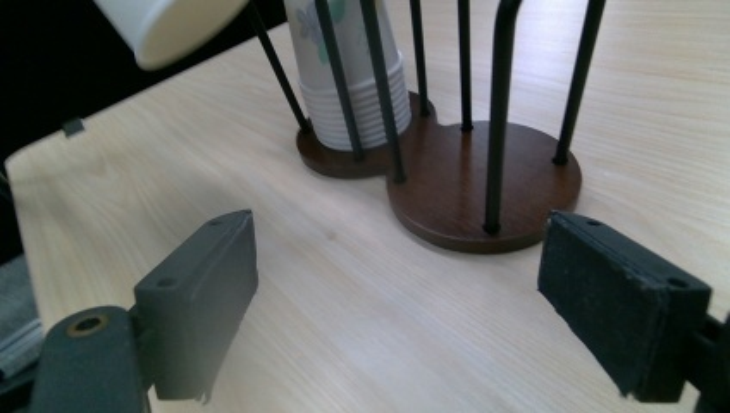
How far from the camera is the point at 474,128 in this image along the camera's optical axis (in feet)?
0.81

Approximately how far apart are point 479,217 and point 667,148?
0.409 ft

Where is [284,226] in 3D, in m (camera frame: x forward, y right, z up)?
(0.232, -0.049, -0.013)

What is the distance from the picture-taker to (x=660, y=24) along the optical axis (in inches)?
12.80

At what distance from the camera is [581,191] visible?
20.4cm

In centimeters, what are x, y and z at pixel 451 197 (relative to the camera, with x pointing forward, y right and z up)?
(20.6, 4.8, 0.5)

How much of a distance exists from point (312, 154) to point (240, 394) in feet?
0.53

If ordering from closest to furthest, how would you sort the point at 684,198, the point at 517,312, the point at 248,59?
1. the point at 517,312
2. the point at 684,198
3. the point at 248,59

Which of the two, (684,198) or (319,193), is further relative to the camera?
(319,193)

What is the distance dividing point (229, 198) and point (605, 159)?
243 mm

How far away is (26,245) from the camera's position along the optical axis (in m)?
0.27

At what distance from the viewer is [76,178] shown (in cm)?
33.7

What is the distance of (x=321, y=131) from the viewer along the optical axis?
258 mm

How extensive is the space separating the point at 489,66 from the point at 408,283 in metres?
0.24

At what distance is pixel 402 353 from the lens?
0.16 meters

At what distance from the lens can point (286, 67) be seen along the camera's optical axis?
17.11 inches

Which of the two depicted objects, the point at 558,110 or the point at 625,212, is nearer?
the point at 625,212
